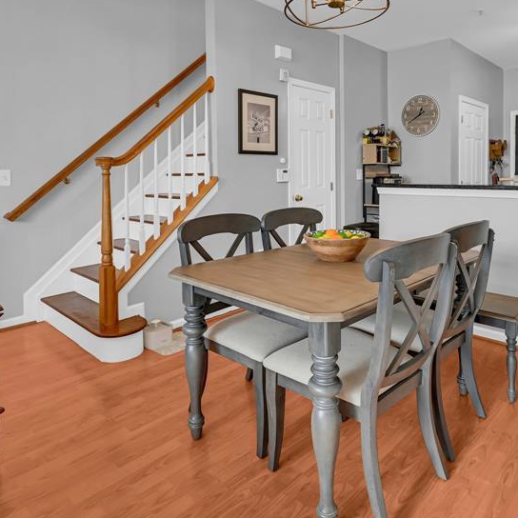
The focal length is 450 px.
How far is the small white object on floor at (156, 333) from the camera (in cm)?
302.5
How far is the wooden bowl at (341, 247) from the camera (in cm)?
198.4
